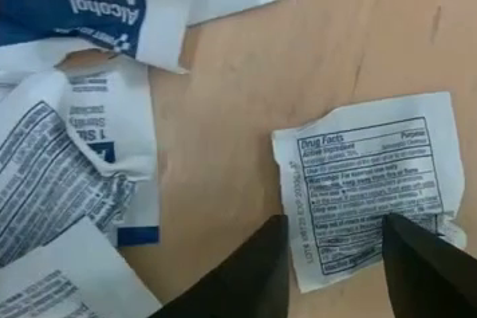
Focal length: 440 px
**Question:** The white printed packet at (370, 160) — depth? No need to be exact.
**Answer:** 0.12 meters

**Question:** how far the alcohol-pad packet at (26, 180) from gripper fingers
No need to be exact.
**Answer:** 0.08 meters

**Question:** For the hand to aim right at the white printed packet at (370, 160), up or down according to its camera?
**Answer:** Up

